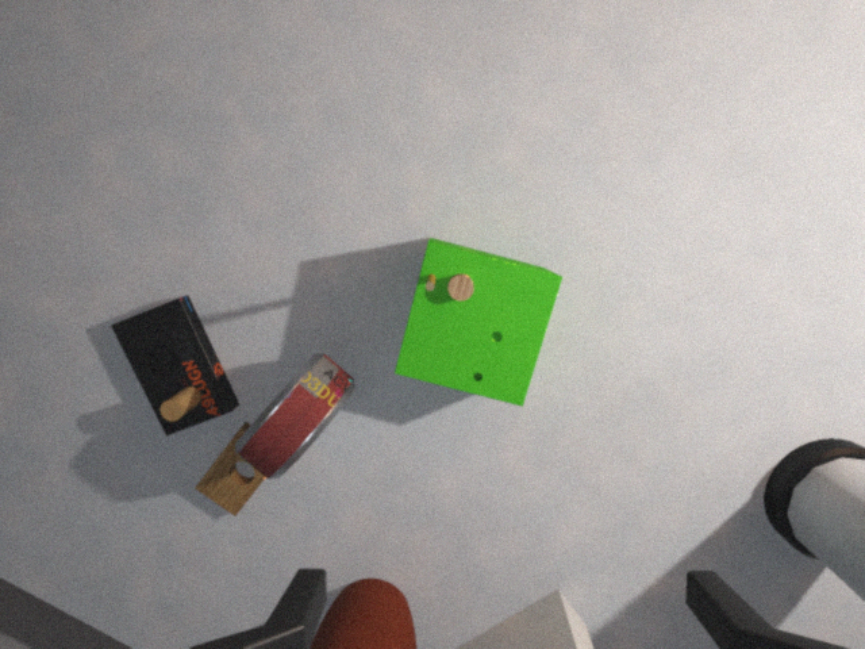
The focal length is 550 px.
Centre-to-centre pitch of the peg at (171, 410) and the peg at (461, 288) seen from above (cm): 21.1
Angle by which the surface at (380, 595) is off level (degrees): 80
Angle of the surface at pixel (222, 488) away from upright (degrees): 90
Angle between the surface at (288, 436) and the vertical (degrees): 82
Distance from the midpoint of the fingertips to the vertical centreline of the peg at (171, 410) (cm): 20.2
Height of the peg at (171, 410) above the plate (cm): 3.0
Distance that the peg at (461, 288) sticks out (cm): 0.9
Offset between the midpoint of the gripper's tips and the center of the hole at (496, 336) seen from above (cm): 3.4
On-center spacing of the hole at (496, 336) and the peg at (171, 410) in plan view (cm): 22.2
